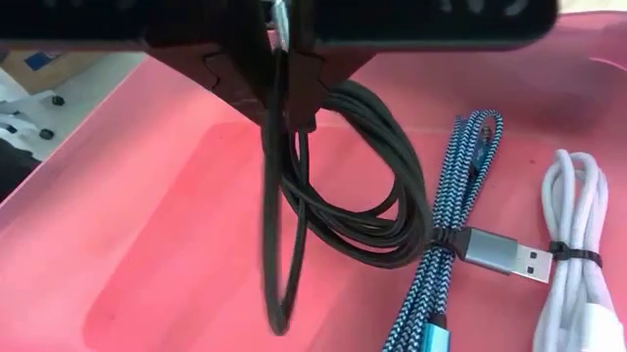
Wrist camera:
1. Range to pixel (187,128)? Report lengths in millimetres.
About 228 mm
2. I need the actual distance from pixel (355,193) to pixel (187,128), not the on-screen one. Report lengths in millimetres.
About 131 mm
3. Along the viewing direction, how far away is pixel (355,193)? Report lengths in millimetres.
About 180 mm
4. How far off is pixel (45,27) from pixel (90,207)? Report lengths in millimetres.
About 164 mm
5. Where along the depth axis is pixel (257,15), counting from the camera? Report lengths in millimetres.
About 78 mm
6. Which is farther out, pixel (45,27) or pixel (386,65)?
Pixel (386,65)
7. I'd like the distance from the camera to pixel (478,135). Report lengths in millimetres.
About 162 mm
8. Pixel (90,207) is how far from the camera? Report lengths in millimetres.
About 168 mm
